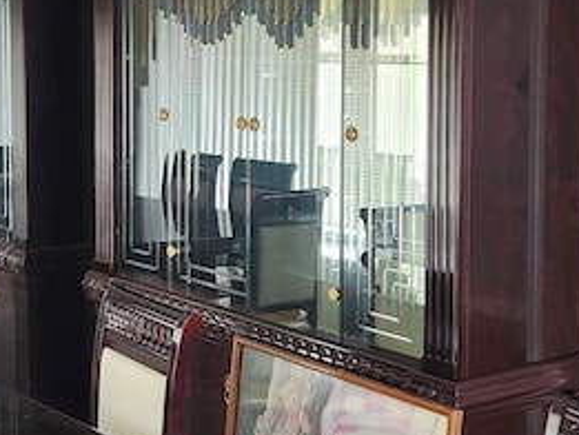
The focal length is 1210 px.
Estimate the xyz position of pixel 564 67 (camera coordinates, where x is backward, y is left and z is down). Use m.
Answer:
(-2.93, -0.65, -0.36)

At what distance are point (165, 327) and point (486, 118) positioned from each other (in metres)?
0.86

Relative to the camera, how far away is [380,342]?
10.1 ft

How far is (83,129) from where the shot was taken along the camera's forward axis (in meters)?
4.18

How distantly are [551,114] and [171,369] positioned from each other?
1.07 meters

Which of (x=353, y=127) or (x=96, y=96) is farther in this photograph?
(x=96, y=96)

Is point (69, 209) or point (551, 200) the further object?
point (69, 209)

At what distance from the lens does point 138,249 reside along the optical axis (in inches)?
152

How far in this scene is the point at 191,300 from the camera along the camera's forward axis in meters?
3.58

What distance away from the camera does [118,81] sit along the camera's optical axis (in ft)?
12.4

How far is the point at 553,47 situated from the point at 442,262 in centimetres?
57

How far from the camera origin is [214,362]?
354 cm

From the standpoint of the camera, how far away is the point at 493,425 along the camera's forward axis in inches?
114

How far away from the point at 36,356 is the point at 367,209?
1.58 meters

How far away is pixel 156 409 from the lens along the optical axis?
2.68m

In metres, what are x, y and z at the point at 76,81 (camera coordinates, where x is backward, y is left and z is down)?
(-4.14, 0.74, -0.47)

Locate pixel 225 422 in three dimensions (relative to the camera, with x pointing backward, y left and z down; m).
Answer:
(-3.53, 0.19, 0.58)

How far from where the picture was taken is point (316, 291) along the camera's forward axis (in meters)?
3.26

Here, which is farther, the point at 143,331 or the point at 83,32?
the point at 83,32

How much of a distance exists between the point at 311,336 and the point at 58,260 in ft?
4.19

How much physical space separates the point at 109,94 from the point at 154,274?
588mm
